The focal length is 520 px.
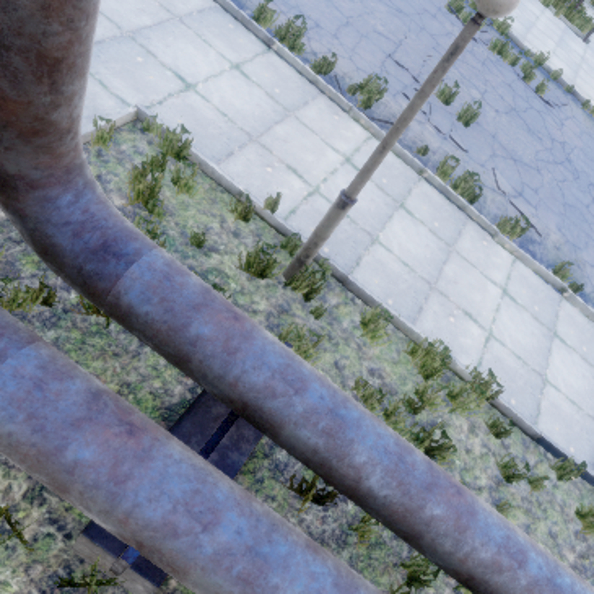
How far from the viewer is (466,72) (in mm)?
11365

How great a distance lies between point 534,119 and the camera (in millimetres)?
11762

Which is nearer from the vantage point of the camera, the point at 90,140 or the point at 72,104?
the point at 72,104

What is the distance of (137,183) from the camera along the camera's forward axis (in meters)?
5.19

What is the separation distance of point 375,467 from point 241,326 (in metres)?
1.31

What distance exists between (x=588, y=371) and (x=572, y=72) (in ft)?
39.7

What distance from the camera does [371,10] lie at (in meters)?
10.8

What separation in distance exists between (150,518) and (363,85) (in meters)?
7.67

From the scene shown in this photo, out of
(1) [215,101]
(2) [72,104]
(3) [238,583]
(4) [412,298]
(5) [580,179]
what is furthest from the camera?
(5) [580,179]

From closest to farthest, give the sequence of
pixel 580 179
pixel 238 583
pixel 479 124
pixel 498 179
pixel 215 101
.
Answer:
pixel 238 583
pixel 215 101
pixel 498 179
pixel 479 124
pixel 580 179

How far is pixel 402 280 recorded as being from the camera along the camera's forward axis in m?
6.58

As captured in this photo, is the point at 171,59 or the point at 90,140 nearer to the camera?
the point at 90,140

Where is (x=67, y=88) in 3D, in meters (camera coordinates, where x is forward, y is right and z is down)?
(2.94, -1.19, -1.09)

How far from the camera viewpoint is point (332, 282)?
6024mm

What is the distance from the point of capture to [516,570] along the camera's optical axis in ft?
11.2

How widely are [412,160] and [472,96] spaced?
3.95 metres

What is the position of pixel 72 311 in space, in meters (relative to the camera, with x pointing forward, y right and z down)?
(4.55, -1.82, 0.13)

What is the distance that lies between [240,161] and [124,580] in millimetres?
4614

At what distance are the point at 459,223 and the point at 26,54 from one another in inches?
255

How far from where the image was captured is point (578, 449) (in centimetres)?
625

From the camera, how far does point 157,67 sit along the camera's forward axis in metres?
6.77

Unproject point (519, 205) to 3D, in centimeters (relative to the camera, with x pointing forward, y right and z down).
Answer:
(907, 406, -164)

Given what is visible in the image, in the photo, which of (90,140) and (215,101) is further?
(215,101)
